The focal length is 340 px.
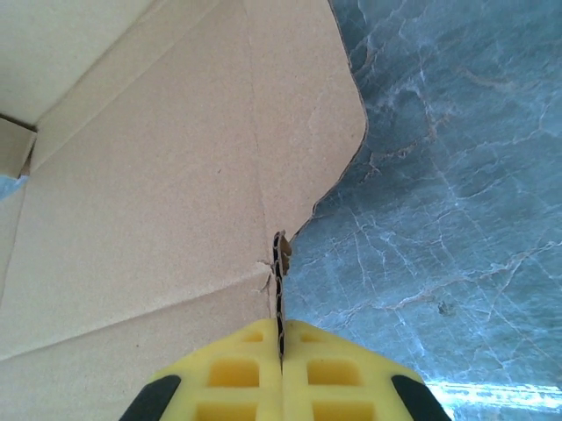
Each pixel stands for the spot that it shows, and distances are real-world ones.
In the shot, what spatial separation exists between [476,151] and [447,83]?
33mm

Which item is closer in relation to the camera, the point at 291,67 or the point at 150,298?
the point at 291,67

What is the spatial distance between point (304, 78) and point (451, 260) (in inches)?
4.50

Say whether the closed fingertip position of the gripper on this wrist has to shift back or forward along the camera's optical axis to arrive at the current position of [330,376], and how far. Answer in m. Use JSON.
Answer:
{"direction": "back", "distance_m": 0.021}

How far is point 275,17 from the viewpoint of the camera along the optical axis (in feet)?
0.614

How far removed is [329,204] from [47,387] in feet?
1.097

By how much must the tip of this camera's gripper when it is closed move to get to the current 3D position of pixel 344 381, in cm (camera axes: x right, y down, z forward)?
(1.2, 0.2, -2.1)

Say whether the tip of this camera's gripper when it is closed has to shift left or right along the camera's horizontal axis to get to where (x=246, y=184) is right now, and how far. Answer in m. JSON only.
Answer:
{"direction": "left", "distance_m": 0.023}

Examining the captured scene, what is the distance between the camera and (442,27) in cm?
15.1

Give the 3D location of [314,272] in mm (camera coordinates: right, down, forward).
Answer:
(17, 36, 189)

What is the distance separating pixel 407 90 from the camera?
0.524 ft

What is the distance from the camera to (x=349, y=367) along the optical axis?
70mm

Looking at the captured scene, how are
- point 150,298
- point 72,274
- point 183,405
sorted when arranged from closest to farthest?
point 183,405 → point 150,298 → point 72,274

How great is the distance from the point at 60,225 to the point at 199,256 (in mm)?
186

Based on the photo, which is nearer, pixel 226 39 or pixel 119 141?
pixel 226 39

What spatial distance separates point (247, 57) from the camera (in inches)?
7.81

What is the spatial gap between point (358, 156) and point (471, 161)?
0.167 feet

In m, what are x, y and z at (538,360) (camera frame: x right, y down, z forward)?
(0.104, 0.063, 0.139)

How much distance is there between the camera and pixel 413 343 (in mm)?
164

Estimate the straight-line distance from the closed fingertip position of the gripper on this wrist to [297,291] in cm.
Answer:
10.3

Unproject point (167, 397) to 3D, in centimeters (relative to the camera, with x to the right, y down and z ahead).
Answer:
(-2.0, 3.2, 5.7)

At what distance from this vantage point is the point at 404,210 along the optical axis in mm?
163

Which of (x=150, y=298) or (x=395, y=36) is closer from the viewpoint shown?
(x=395, y=36)

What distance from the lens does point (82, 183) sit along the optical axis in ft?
0.983

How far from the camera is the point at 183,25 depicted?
0.227 meters

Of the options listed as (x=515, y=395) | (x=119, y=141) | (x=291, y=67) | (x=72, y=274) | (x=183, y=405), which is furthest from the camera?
(x=72, y=274)

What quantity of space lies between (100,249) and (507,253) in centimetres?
28.3
